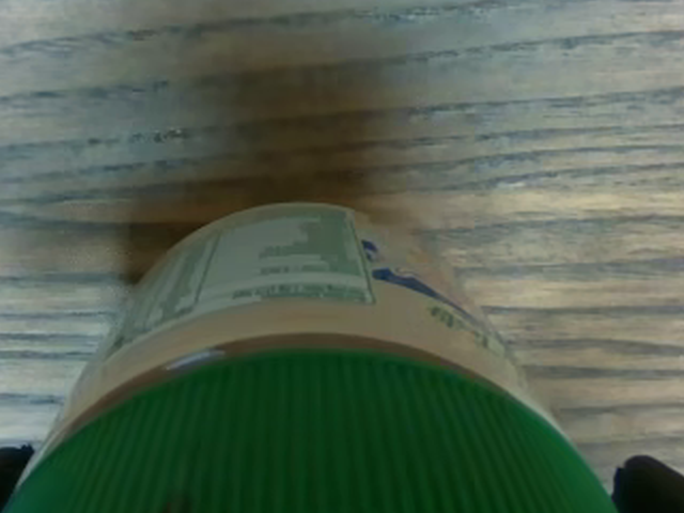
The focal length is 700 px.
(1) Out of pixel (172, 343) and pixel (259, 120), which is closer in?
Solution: pixel (172, 343)
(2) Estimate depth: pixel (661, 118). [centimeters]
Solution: 12.2
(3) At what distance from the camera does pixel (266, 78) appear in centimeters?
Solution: 11.5
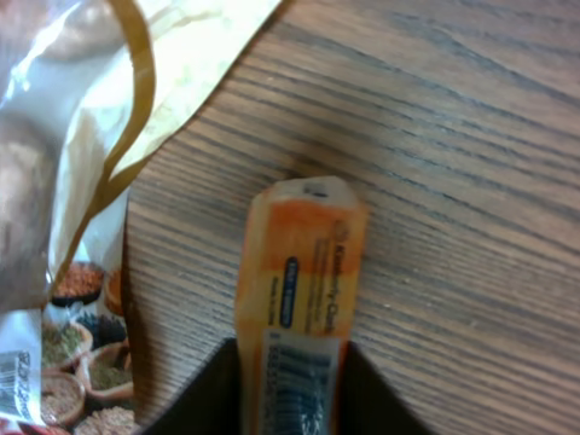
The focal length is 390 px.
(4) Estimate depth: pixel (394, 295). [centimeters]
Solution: 12.9
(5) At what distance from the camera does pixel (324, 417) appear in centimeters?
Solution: 7.4
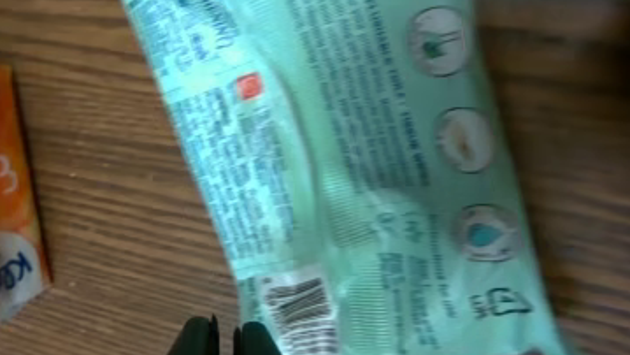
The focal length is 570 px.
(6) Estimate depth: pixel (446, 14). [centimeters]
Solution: 11.2
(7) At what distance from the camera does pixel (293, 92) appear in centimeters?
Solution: 12.2
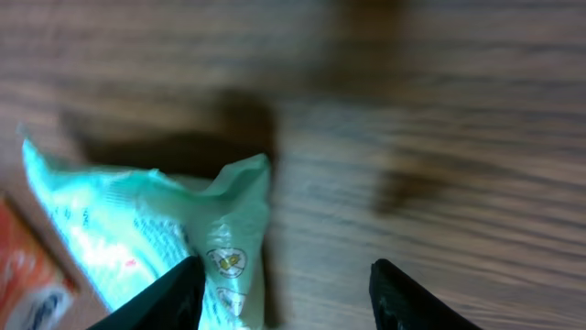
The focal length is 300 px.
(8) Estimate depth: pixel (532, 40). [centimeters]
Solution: 7.1
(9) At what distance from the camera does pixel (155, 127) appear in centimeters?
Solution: 10.2
